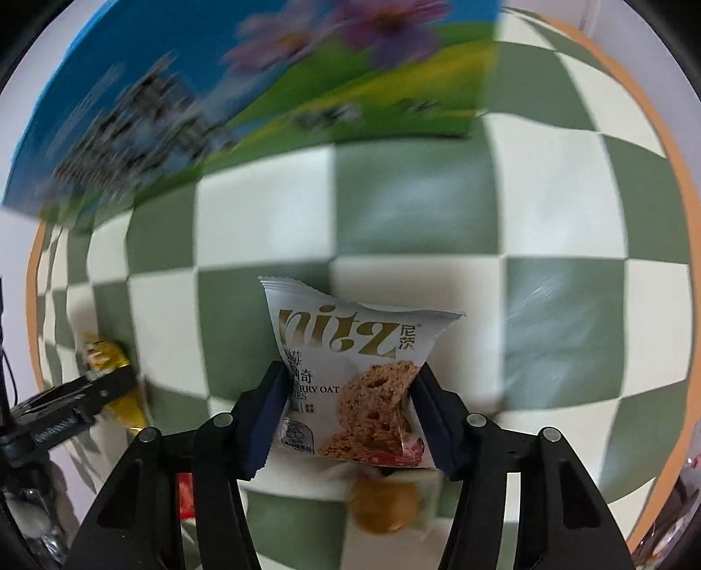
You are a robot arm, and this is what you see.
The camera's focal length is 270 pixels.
How much distance separates the camera from the surface at (x=195, y=262)? I need it in centimetres. Just the number.
14.8
How far away from the viewer does the grey-white pouch near (x=355, y=373) sit? I need it in centimetres. Just the number.
10.2
camera to the surface at (x=317, y=485) longer than camera to the surface at (x=511, y=377)? Write 1 for yes and 0 for no.
1
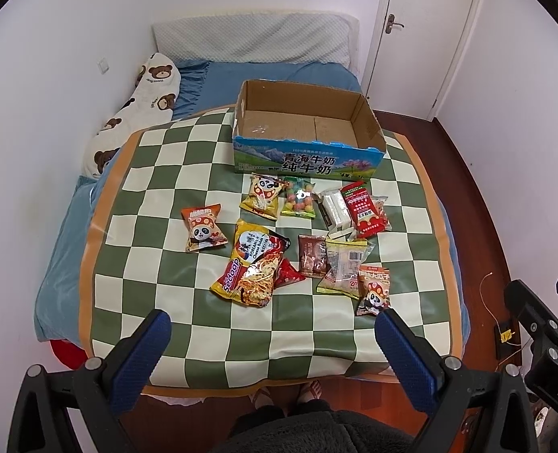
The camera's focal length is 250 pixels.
How much distance separates the camera from the candy-ball bag near (x=299, y=200)? I need it in centimetres. Just the number.
53.2
How far away from the viewer does the orange panda packet near (x=203, y=229) sit? I need it in centimetres. Just the number.
47.5
camera to the empty cardboard milk box near (x=303, y=126) longer than camera to the surface at (x=415, y=93)? Write 1 for yes and 0 for no.
0
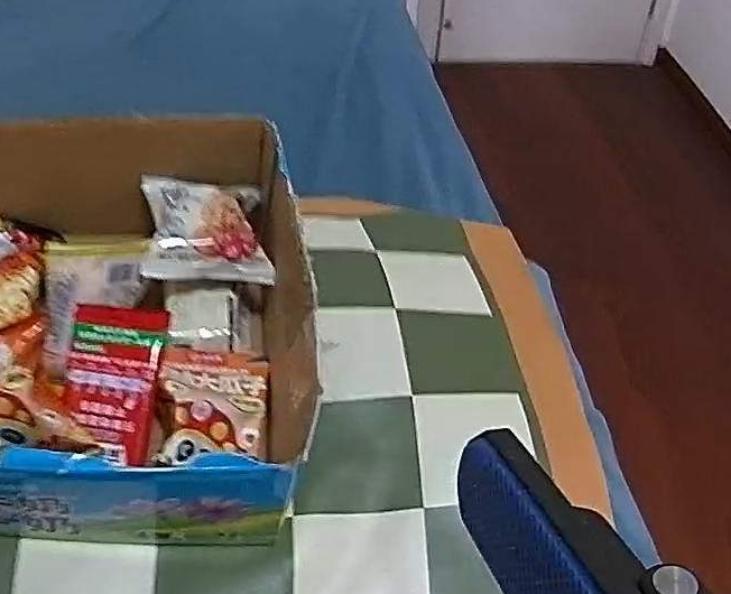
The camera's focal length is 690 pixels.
How much distance separates the camera from the surface at (x=651, y=158)? I need it in centimetres. Just the number.
189.3
How far away from the viewer does the surface at (x=440, y=188) sit? I need it in centimetres. Just the number.
103.5
camera to the surface at (x=669, y=328) longer than camera to the surface at (x=8, y=223)? Write 1 for yes and 0 for no.
1
